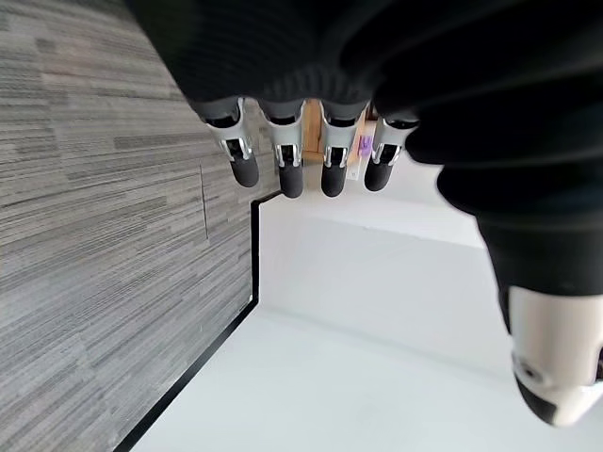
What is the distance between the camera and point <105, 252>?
0.745 meters.

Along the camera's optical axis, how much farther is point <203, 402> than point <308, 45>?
0.968 meters.

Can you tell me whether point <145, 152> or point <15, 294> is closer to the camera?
Point <15, 294>.

